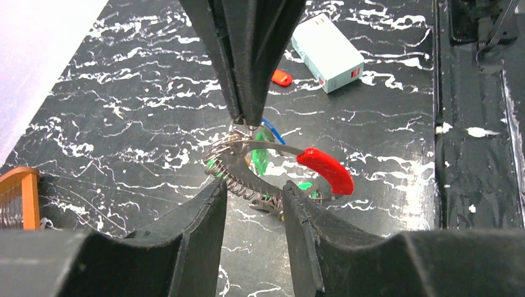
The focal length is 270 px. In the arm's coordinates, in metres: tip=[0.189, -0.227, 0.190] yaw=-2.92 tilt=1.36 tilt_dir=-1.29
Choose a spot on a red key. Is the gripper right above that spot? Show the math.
Red key: pixel (281, 77)
Where the gripper would land: (260, 191)
Offset right in the picture ≈ -0.006 m (measured in the arm's xy plane; from this camera angle, the point appears right of the landing spot)
Offset up in the picture ≈ 0.227 m
Picture right, in the arm's axes = (cos(yaw), sin(yaw)) = (cos(-2.92), sin(-2.92)) = (-0.976, -0.220)
Picture up, in the arm's axes = (-sin(yaw), cos(yaw)) = (0.220, -0.976)
Move = offset right * picture right + offset up * picture up = -0.006 * (-0.976, -0.220) + 0.227 * (0.220, -0.976) = (0.056, -0.220) m
Target = tip + move = (0.189, -0.227) + (0.056, -0.220) = (0.245, -0.447) m
Distance to move = sqrt(0.056^2 + (-0.220)^2) = 0.227 m
Lined up (within 0.02 m)? 0.227 >= 0.02, so no
